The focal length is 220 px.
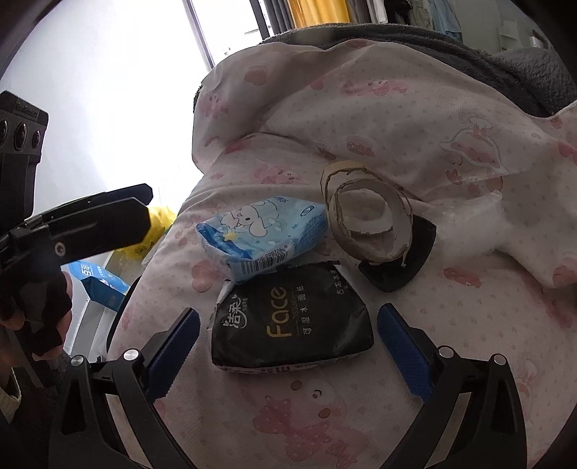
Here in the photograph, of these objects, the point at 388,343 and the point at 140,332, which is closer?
the point at 388,343

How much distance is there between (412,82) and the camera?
140 millimetres

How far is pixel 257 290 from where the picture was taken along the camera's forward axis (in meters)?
0.107

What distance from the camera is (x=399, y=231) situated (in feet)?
0.376

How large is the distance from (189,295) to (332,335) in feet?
0.318

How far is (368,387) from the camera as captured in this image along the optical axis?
0.258ft

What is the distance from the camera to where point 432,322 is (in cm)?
9.3

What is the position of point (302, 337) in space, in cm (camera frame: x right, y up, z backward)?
(0.6, -3.9, -8.6)

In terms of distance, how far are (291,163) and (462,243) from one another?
0.614 feet

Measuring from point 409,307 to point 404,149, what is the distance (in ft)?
0.400

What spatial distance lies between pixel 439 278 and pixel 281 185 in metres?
0.140

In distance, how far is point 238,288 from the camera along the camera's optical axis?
10.9 cm

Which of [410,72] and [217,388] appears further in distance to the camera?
[410,72]

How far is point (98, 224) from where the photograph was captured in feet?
0.199

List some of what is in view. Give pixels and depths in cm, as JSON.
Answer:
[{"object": "crushed cardboard tape roll", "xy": [368, 220], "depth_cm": 15.1}, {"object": "pink-patterned quilt", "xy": [451, 325], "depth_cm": 8.9}, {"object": "blue cartoon tissue pack", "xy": [260, 235], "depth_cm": 12.8}, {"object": "black tissue pack", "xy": [292, 325], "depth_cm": 9.1}]

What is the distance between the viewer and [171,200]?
3.987 ft

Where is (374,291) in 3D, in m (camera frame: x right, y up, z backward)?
(0.049, -0.027, -0.116)

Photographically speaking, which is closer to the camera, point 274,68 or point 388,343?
point 388,343
